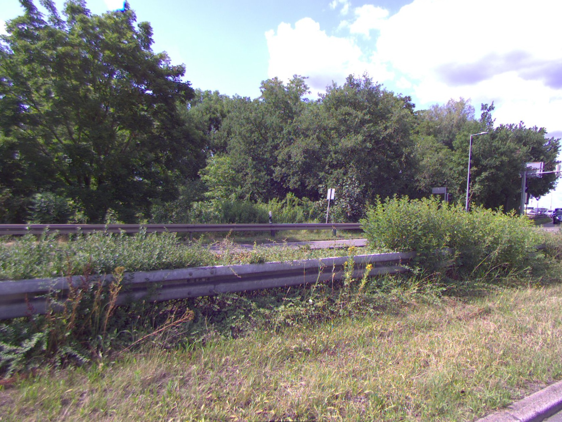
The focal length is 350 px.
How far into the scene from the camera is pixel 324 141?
82.3 feet

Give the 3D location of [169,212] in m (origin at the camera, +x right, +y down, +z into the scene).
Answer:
(-13.73, 0.13, 43.05)

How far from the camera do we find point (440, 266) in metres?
5.03

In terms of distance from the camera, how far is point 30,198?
1288 cm

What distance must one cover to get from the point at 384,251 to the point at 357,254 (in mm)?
623

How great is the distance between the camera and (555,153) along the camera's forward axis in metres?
41.9

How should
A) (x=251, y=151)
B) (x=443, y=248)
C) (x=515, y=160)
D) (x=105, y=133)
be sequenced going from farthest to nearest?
(x=515, y=160) > (x=251, y=151) > (x=105, y=133) > (x=443, y=248)

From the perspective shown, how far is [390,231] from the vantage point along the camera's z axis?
5.20 meters

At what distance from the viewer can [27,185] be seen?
1376 centimetres

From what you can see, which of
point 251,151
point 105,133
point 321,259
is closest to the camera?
point 321,259

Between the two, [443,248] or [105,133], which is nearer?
[443,248]

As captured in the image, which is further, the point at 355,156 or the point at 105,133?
the point at 355,156

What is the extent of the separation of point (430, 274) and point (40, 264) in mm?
4793

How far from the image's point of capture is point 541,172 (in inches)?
1709

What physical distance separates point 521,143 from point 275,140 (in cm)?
2696

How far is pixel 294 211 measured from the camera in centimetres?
1941

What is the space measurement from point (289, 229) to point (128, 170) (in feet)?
26.8

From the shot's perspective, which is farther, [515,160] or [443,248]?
[515,160]

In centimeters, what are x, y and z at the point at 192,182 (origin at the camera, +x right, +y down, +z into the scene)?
(-866, -269, 3417)

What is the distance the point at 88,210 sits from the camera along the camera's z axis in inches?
591

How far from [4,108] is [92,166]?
366 cm

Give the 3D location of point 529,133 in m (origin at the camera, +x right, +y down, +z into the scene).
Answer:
(30.27, -9.04, 41.20)

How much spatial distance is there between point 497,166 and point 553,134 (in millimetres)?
24399
